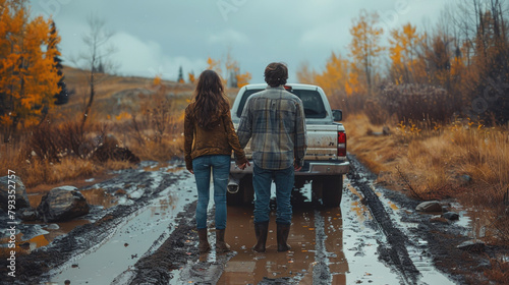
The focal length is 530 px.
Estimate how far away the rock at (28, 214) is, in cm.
776.6
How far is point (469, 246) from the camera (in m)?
5.645
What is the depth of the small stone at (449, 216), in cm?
744.9
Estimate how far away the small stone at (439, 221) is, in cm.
733.8
